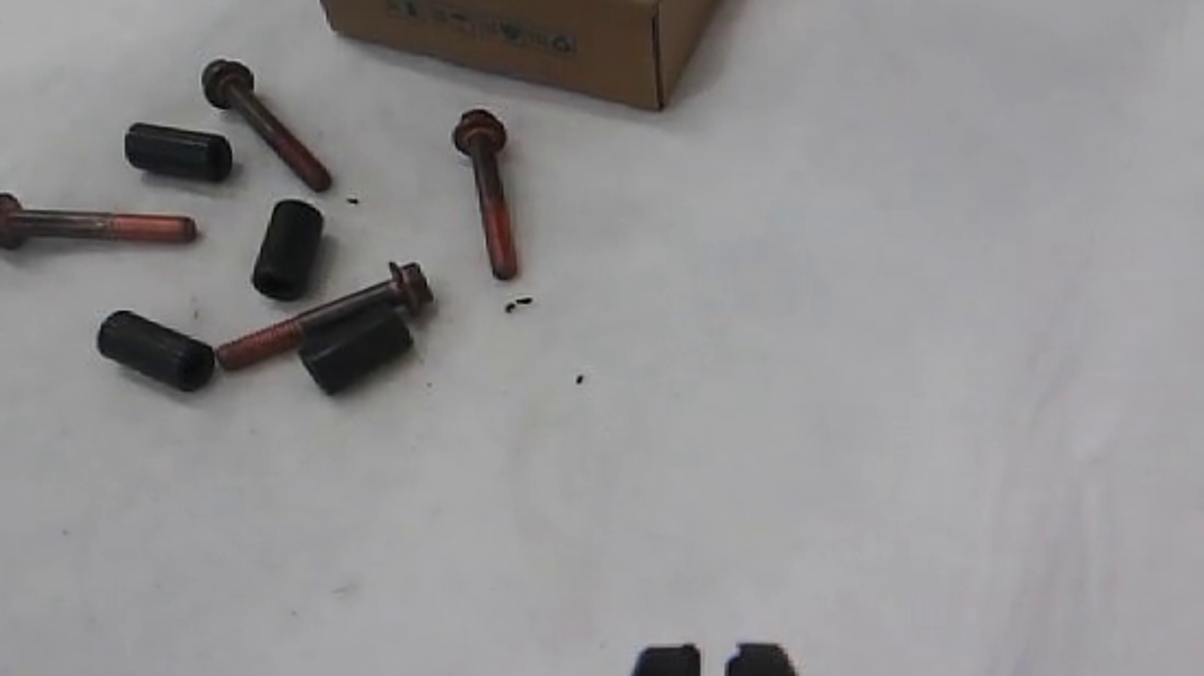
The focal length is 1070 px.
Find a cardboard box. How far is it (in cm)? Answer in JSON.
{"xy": [616, 36], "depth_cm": 40.1}
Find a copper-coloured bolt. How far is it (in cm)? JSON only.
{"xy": [478, 134], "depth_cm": 40.1}
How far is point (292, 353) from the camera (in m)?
0.365
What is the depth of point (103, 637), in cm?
31.3
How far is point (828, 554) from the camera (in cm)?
32.6
